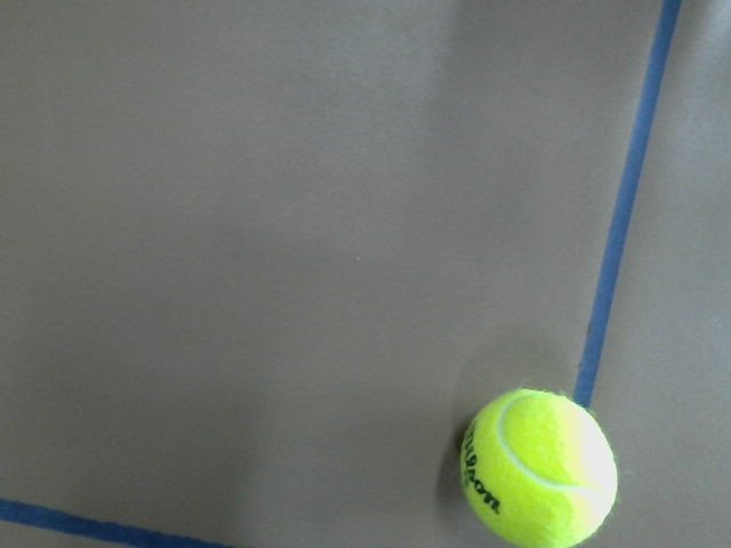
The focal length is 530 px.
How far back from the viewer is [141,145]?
265 mm

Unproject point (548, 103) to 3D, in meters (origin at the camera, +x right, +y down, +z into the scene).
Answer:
(0.100, -0.093, 0.289)

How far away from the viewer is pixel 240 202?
0.883 feet

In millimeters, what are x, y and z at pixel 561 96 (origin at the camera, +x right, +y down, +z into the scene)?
(107, -97, 291)

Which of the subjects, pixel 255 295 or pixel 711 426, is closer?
pixel 255 295

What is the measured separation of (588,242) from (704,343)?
0.086 m

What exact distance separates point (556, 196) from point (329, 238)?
0.412 feet

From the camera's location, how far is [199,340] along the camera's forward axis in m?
0.264

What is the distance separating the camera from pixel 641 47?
29.7 centimetres

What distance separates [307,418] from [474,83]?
198 mm

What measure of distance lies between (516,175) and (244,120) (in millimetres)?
147

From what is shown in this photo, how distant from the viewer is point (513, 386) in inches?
11.00

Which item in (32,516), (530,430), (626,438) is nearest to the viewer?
(530,430)

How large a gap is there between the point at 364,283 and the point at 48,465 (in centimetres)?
17.6

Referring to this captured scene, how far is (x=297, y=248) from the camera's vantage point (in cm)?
27.1

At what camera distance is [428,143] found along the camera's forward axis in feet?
0.922

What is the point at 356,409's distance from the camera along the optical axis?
270mm

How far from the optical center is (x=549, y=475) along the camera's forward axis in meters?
0.214

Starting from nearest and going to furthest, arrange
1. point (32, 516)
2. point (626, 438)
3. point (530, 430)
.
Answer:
point (530, 430) < point (32, 516) < point (626, 438)

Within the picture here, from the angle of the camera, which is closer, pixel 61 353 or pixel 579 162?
pixel 61 353

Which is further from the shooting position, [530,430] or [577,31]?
[577,31]

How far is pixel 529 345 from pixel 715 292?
0.113m

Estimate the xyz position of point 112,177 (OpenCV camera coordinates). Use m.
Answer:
(-0.127, -0.047, 0.263)
